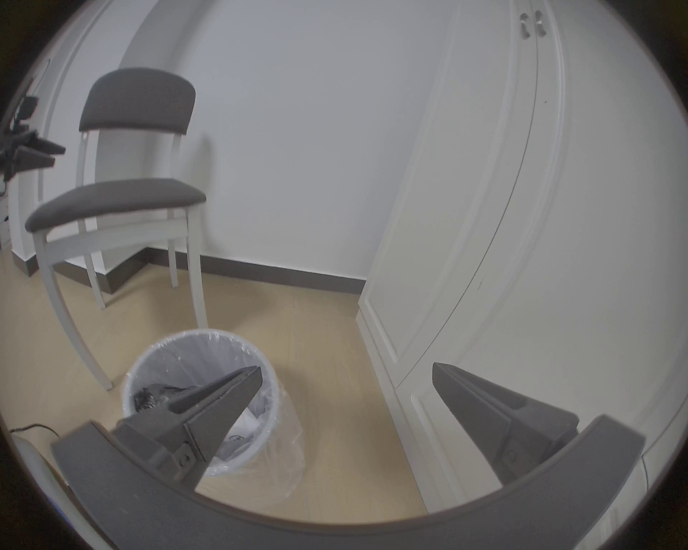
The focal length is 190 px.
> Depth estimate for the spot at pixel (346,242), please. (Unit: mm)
855 millimeters
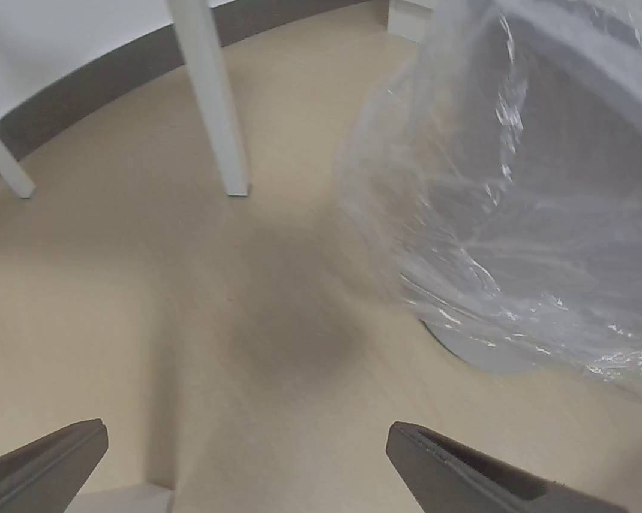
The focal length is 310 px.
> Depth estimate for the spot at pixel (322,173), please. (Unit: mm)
379 millimeters
